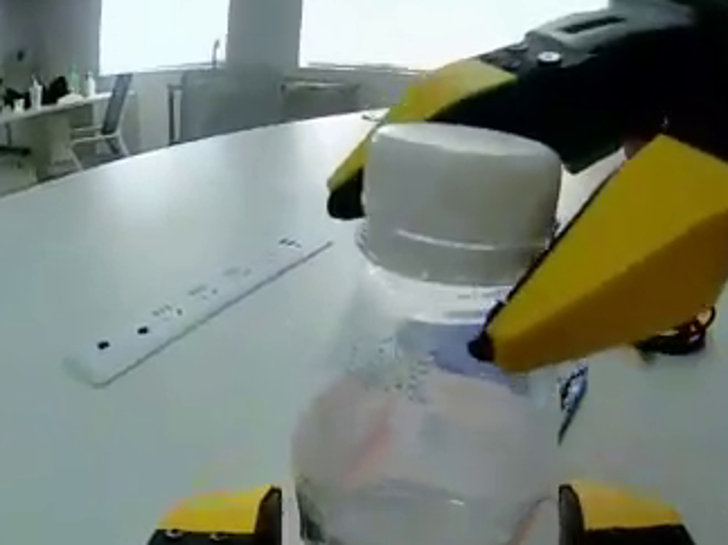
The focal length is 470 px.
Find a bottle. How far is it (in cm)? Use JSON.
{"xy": [424, 449], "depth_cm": 7.3}
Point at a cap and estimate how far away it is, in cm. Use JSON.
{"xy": [460, 201], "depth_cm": 6.3}
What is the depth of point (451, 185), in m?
0.062
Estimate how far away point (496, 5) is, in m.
2.167
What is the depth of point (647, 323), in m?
0.069
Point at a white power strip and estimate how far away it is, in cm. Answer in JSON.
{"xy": [109, 354], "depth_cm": 27.4}
